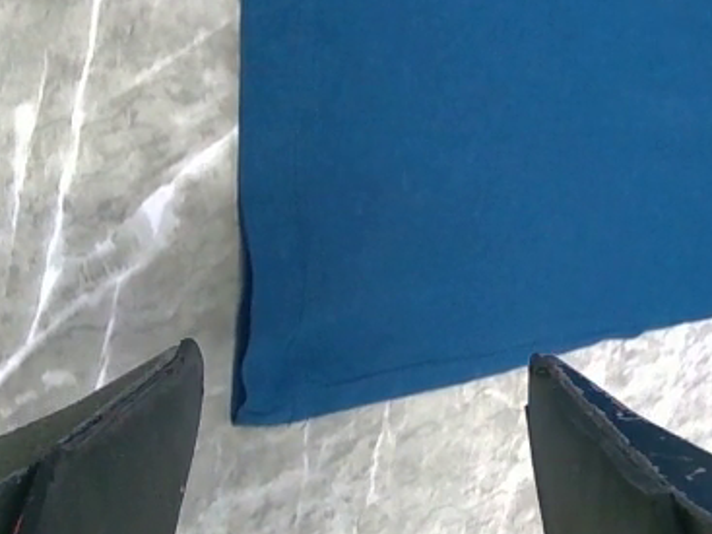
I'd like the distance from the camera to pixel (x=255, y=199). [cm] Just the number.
24.5

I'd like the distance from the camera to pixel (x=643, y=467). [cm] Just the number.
8.8

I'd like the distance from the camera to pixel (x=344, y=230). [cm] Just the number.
26.1

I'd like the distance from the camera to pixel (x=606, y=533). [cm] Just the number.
9.3

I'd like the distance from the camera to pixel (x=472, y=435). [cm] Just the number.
30.1

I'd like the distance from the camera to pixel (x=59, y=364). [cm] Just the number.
22.3

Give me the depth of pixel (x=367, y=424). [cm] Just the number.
27.6

